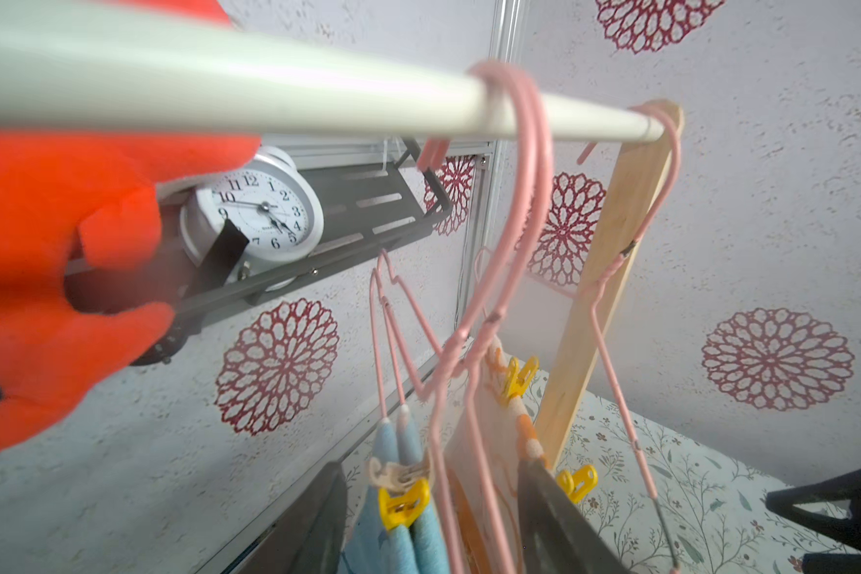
### Tell me how much farther the gripper must advance to line up with the yellow clothespin at pixel (587, 479). (in cm) Round it.
About 8cm.

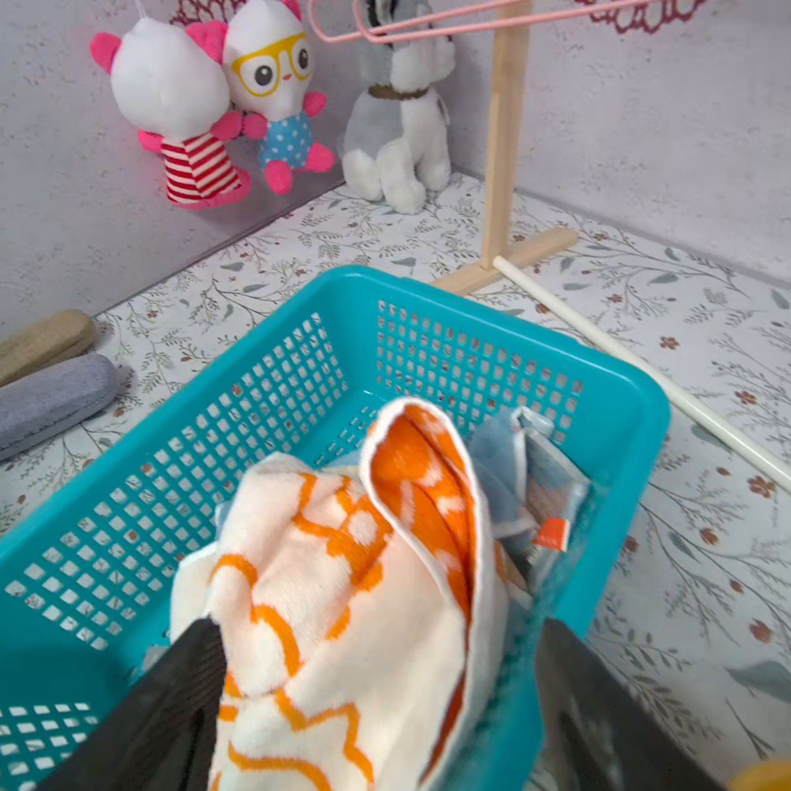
### Tell me how much farther the gripper must advance to line up with the white towel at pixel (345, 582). (in cm) Round it.
About 9cm.

